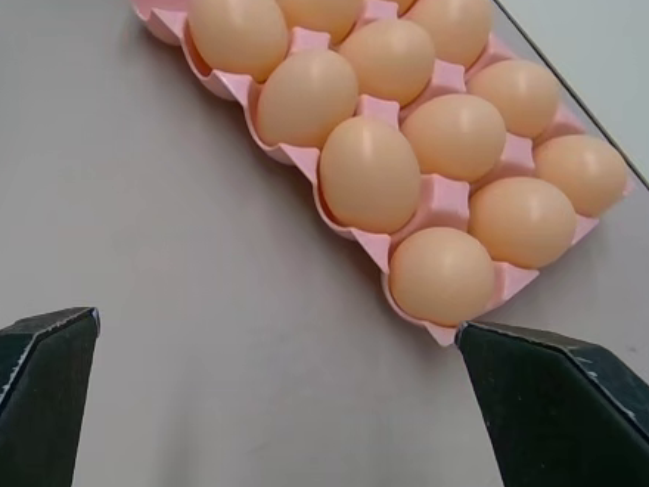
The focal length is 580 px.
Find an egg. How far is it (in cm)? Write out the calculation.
Location: (441, 267)
Opposite edges: (390, 276), (494, 276)
Size in the image = 494 - 390 = 104 px
Real size: about 3.8 cm
Distance = focal length * real size / size in the image = 580 * 3.8 / 104 = 21.2 cm
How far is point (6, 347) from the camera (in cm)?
7.1
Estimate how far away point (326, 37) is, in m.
0.26
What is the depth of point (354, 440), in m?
0.22
